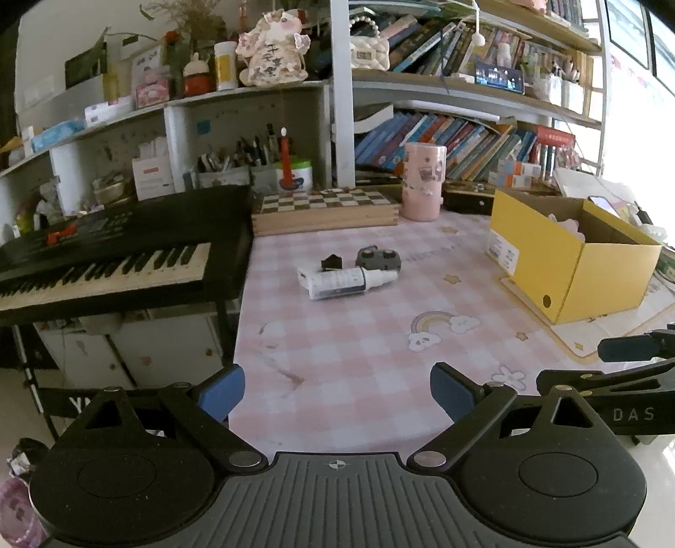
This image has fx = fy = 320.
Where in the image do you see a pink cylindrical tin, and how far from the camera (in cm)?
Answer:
x=423, y=186, 59.8 cm
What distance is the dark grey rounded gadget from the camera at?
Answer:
42.2 cm
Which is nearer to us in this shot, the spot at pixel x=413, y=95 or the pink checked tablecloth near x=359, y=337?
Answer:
The pink checked tablecloth near x=359, y=337
